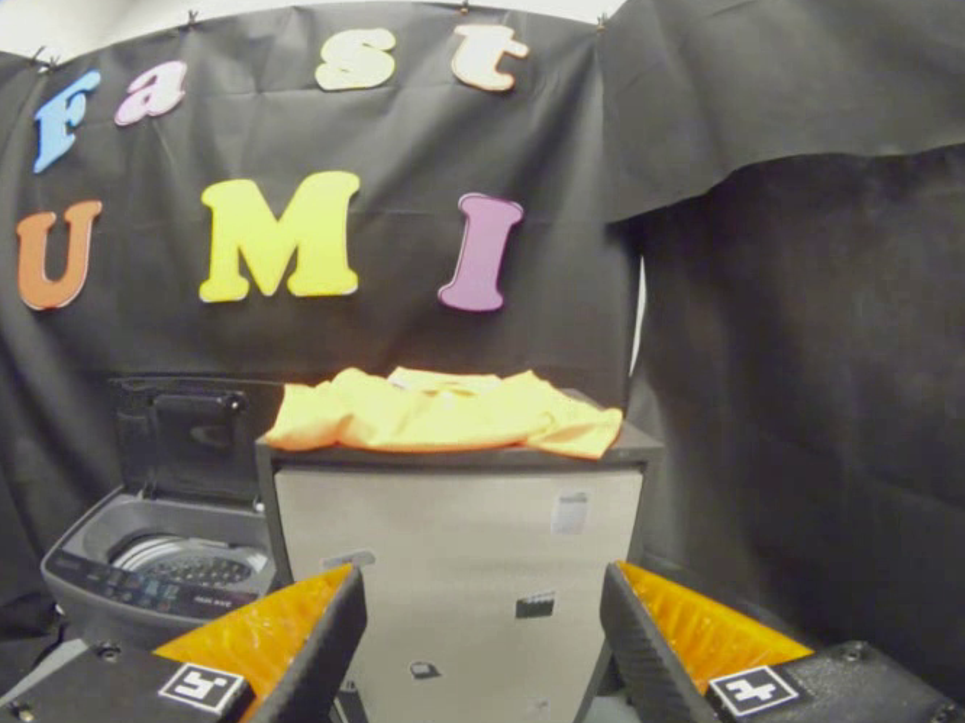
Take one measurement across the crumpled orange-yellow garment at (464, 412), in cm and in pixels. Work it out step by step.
True size ≈ 33.4 cm
Opposite edges: (279, 407), (621, 417)
Apparent size = √((621 − 279)² + (417 − 407)²) = 342 px
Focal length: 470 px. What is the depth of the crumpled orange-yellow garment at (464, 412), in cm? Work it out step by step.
Depth = focal length × true size / apparent size = 470 × 33.4 / 342 = 45.9 cm
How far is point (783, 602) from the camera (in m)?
0.565
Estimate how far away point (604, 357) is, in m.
1.016
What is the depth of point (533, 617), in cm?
44.2
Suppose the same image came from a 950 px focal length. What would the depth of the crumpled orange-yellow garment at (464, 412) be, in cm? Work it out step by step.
Depth = focal length × true size / apparent size = 950 × 33.4 / 342 = 92.8 cm
